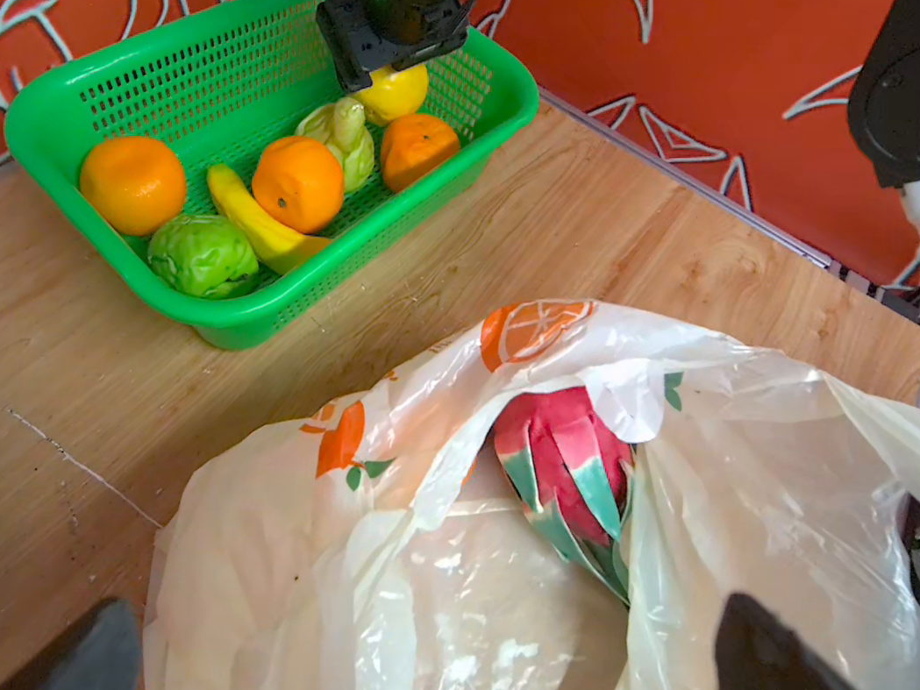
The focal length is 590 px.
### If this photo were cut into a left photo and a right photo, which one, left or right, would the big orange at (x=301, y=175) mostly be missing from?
right

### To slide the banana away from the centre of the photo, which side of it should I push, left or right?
right

